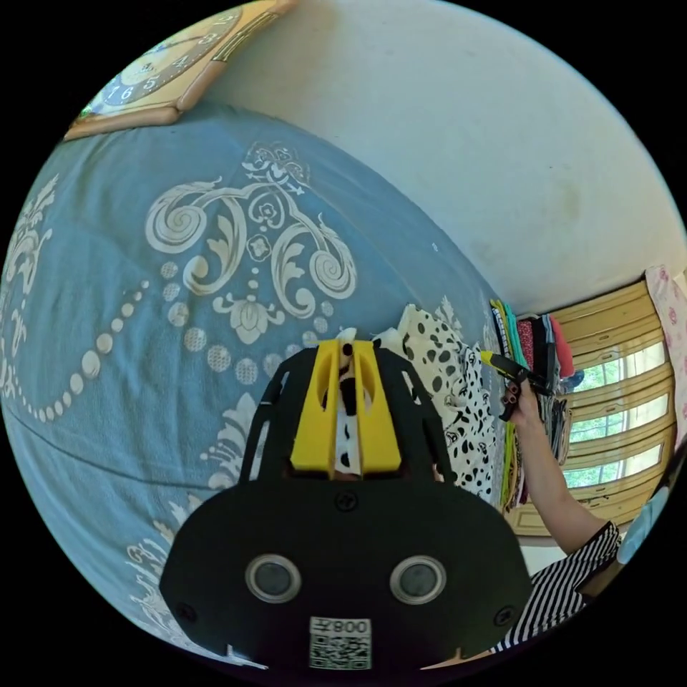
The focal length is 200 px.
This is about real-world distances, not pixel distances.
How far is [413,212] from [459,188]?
13.8 cm

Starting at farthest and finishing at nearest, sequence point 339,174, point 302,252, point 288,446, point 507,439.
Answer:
1. point 507,439
2. point 339,174
3. point 302,252
4. point 288,446

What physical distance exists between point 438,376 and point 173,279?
304mm

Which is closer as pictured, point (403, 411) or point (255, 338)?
point (403, 411)

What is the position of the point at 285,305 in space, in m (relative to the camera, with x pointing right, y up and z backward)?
(-0.048, 0.034, -0.150)

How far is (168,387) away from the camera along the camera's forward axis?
0.091 m

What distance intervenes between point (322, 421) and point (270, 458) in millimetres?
24

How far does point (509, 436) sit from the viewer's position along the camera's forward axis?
0.475 metres

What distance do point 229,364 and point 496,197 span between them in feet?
1.997

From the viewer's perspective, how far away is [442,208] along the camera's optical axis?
381 mm

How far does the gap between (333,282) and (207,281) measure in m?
0.109

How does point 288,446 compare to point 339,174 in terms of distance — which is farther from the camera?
point 339,174

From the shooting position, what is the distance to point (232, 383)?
11.7 cm

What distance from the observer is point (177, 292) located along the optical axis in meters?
0.102

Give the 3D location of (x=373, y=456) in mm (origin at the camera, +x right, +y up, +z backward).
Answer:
(9, -37, -63)

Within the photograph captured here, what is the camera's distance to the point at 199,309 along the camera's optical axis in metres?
0.111

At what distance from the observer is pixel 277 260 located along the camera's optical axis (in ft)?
0.497

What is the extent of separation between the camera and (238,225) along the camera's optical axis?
13.4cm

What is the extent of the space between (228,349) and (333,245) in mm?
145

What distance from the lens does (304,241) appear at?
171 mm

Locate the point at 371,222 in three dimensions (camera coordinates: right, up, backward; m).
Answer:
(0.033, 0.174, -0.243)

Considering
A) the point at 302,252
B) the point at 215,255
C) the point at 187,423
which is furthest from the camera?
the point at 302,252

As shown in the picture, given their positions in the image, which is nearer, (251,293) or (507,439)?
(251,293)
